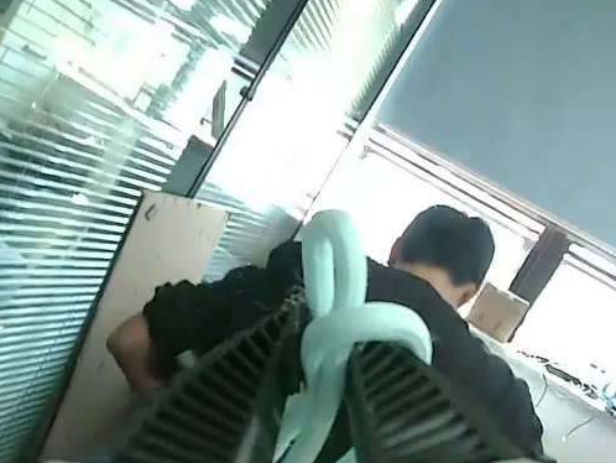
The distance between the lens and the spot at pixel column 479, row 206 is 7.2 feet.
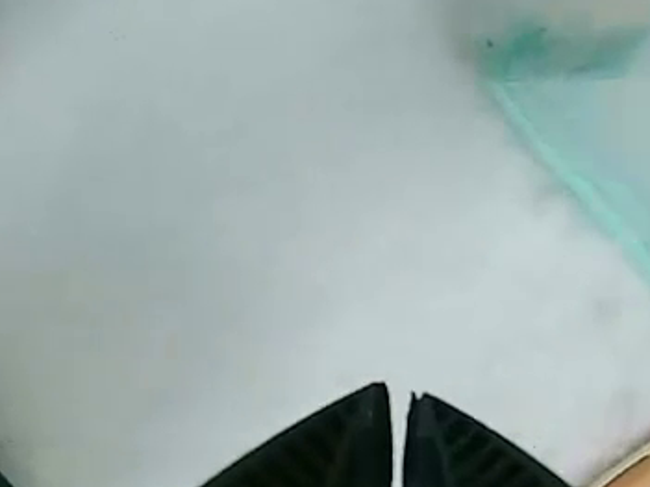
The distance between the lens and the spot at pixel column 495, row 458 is 0.4 feet.
